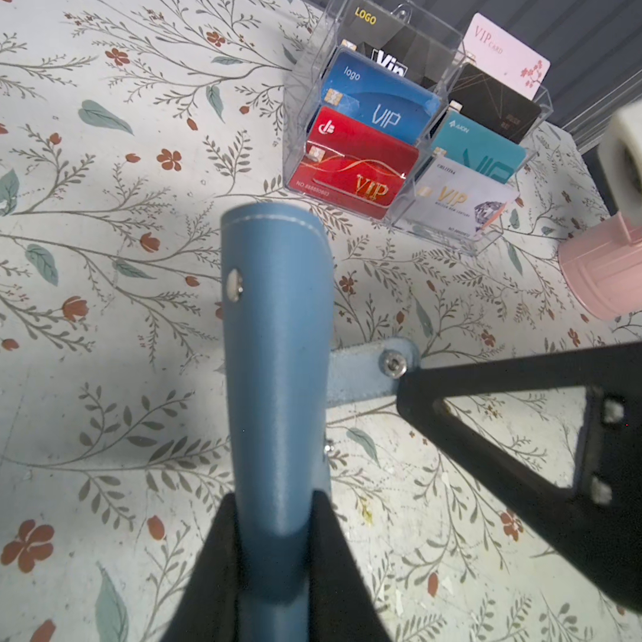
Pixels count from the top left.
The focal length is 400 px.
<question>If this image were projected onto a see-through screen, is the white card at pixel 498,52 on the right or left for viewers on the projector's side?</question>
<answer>Right</answer>
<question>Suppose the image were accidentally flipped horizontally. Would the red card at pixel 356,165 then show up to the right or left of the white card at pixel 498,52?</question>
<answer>Right</answer>
